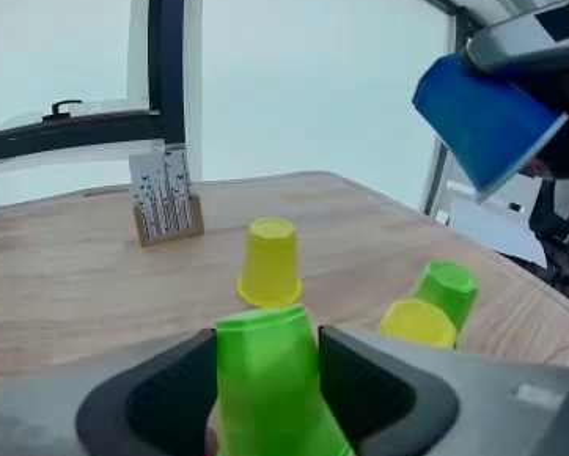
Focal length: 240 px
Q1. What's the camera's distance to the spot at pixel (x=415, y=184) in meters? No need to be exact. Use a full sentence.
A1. The spot at pixel (x=415, y=184) lies at roughly 1.55 m from the camera.

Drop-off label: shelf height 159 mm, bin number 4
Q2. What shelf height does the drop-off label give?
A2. 159 mm.

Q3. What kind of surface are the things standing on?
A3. They are on a light wood-grain tabletop.

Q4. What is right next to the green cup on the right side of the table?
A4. A yellow cup is right next to it.

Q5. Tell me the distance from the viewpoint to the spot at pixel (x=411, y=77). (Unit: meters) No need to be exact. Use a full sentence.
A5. The camera depth at the spot at pixel (x=411, y=77) is 1.15 m.

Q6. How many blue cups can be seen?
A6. One.

